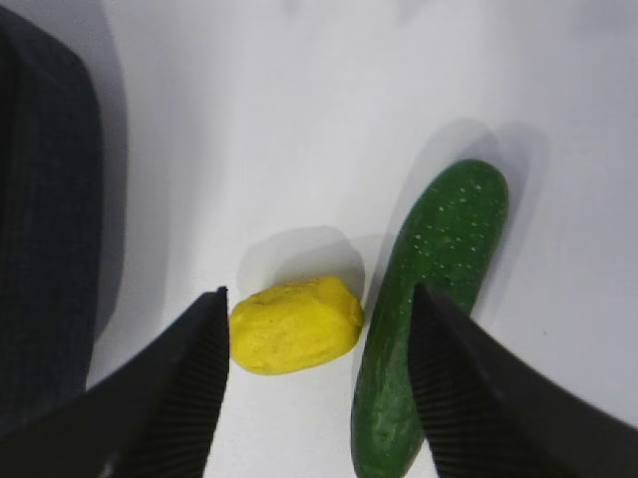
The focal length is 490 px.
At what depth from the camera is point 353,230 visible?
0.278 m

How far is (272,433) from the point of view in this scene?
0.302 metres

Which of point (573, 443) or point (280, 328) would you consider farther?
point (280, 328)

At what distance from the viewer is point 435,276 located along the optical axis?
232 millimetres

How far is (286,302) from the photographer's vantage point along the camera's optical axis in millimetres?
256

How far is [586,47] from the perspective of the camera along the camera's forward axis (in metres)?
0.244

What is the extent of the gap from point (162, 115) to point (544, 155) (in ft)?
0.701

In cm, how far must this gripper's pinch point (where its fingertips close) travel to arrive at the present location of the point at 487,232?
13.8

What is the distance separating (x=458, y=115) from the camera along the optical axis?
26.0cm

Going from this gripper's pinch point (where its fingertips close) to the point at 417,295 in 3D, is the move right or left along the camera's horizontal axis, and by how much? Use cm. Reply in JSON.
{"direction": "right", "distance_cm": 2.4}

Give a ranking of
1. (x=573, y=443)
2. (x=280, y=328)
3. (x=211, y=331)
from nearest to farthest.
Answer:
(x=573, y=443) → (x=211, y=331) → (x=280, y=328)

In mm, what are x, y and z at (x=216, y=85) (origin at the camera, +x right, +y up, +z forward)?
(-60, 79, 285)

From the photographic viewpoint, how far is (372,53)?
266 mm

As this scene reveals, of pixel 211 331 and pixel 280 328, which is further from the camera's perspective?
pixel 280 328

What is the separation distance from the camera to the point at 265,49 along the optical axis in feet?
0.910

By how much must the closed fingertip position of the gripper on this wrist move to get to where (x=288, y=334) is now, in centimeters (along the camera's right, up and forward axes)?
(-1.5, -3.3, 12.9)

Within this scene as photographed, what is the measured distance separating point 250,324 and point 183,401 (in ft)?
0.563

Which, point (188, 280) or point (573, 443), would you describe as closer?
point (573, 443)

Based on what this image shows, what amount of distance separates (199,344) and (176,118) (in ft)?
0.724

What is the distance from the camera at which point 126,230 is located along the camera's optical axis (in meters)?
0.304

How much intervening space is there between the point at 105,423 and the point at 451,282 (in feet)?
0.611

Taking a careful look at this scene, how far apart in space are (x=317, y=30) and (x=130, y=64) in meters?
0.112

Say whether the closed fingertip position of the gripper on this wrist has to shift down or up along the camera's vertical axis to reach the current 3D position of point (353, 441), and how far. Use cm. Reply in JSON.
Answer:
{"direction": "down", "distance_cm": 8.6}

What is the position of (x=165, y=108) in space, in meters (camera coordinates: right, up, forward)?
(-0.091, 0.066, 0.289)

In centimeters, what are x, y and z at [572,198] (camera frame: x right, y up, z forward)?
(12.9, 1.1, 25.3)

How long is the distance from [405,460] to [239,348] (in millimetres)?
99

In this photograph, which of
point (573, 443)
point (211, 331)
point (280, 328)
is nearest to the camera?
point (573, 443)
